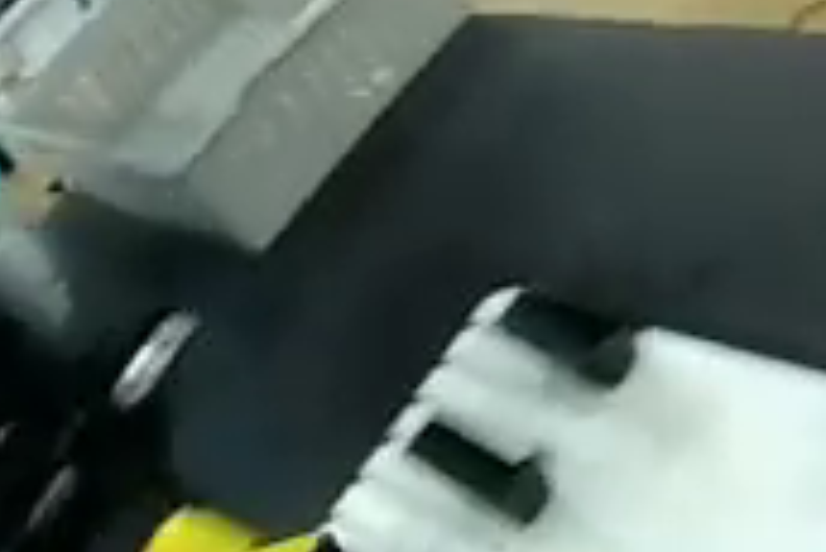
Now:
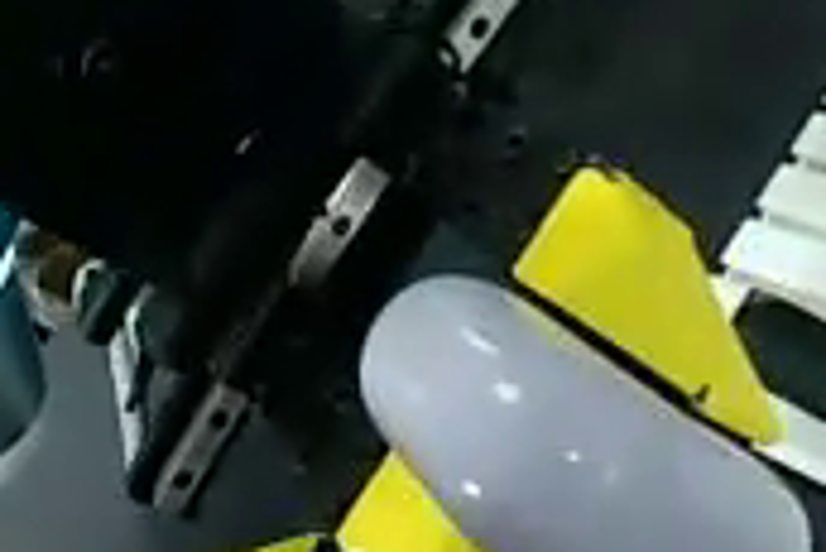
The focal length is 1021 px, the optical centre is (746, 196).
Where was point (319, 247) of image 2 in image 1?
[46, 512]
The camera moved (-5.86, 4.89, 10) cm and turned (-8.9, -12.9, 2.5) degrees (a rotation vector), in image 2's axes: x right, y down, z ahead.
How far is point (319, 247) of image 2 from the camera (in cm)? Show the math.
Same point in image 1: (46, 512)
Lens distortion: too large to triangulate
Depth ≈ 17.2 cm
